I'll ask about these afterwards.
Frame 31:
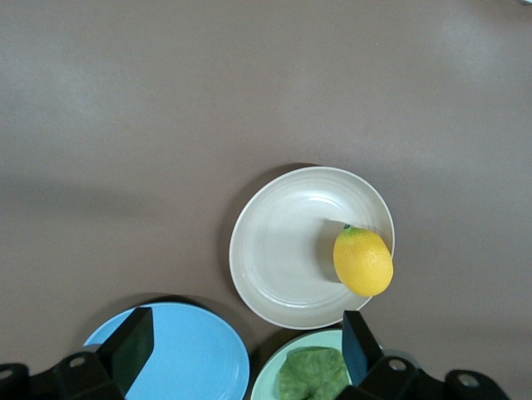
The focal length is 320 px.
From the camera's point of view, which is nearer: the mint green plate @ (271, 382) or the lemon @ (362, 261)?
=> The lemon
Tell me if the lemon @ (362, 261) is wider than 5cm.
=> Yep
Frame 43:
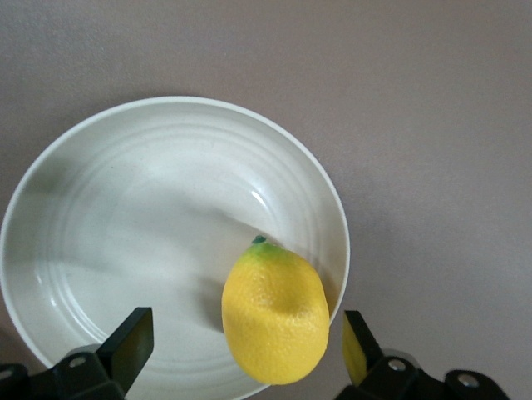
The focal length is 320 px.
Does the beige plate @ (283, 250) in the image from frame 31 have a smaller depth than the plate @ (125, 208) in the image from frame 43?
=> Nope
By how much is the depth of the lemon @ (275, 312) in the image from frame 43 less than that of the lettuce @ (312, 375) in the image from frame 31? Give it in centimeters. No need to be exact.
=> 26cm
